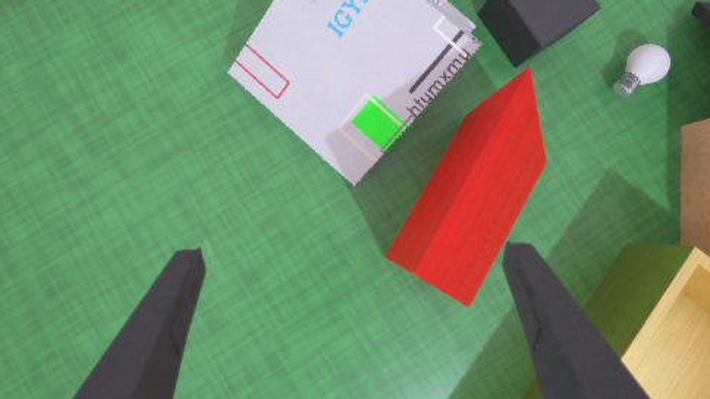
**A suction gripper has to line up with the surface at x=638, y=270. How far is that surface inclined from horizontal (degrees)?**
90

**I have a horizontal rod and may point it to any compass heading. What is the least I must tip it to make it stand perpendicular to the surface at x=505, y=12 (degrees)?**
0

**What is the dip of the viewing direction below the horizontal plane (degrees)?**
85

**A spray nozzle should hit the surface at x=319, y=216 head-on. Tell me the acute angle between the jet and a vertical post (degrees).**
0

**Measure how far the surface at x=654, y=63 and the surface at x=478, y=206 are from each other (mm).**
171

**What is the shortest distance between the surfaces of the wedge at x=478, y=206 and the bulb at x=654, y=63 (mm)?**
66

